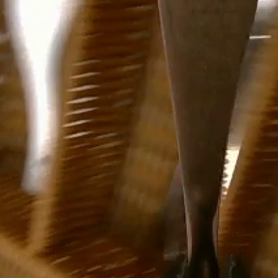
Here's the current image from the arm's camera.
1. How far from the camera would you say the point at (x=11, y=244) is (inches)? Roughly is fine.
10 inches.
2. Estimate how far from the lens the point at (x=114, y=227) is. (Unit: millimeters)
286 millimeters.
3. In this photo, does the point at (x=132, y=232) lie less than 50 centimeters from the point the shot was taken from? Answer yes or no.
Yes.
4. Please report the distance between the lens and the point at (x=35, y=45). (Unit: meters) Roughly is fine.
0.29 meters.
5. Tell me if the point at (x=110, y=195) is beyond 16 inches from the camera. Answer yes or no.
No.
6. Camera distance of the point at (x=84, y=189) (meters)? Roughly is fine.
0.26 meters.
